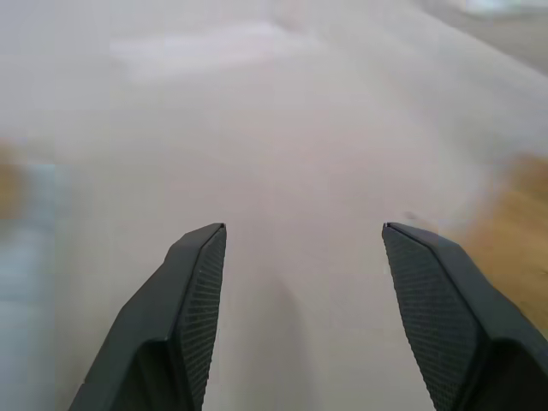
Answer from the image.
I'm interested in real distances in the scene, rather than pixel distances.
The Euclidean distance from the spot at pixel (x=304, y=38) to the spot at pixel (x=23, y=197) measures 255 mm.
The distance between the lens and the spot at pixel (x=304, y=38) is 300 mm.
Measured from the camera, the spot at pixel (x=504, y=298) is 62 mm away.
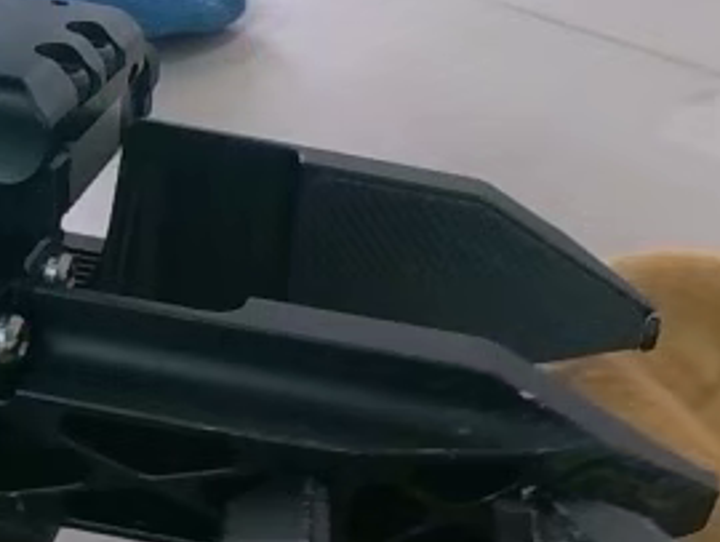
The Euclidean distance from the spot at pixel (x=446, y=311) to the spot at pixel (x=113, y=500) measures 57 mm.
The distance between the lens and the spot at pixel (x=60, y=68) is 117 mm.
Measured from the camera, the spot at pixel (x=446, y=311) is 142 mm away.
